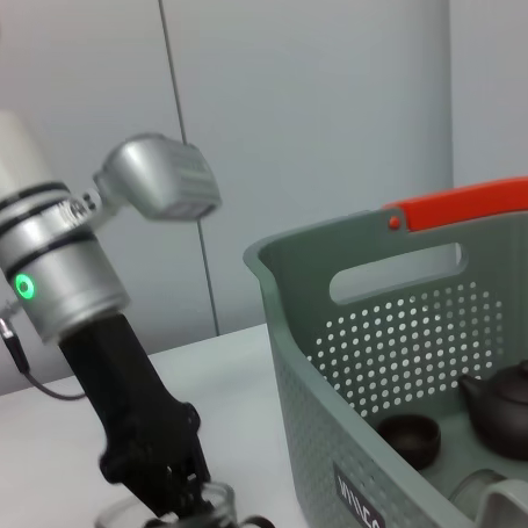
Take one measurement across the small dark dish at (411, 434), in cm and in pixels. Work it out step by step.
Actual span ≈ 4.4 cm
Opposite edges: (395, 416), (435, 456)
Span in the image = sqrt((435 - 395)^2 + (456 - 416)^2) = 57 px
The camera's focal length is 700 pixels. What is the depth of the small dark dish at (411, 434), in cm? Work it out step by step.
Depth = focal length * actual span / span in the image = 700 * 4.4 / 57 = 54.0 cm
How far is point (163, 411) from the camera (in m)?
0.425
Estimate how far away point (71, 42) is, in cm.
66.4
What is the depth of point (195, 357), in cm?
74.3
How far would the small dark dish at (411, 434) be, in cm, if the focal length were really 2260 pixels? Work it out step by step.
Depth = focal length * actual span / span in the image = 2260 * 4.4 / 57 = 174.5 cm
